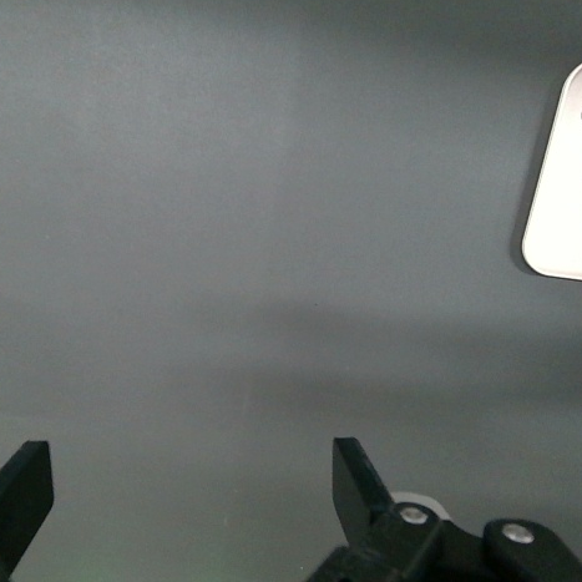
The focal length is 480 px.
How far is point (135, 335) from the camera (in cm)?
55.6
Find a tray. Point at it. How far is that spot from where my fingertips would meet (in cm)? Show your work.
Where the fingertips would meet: pixel (194, 470), depth ≈ 16.4 cm
Tray: pixel (576, 190), depth ≈ 50.0 cm
Forward = object depth − fingertip depth = 50.0 − 16.4 = 33.6 cm
Right of the fingertips ≈ 37.8 cm
Down from the fingertips ≈ -16.5 cm
Straight-line distance = √(forward² + right² + down²) = √(33.6² + 37.8² + (-16.5)²) = 53.2 cm
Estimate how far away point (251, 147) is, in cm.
50.6
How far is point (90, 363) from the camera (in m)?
0.566
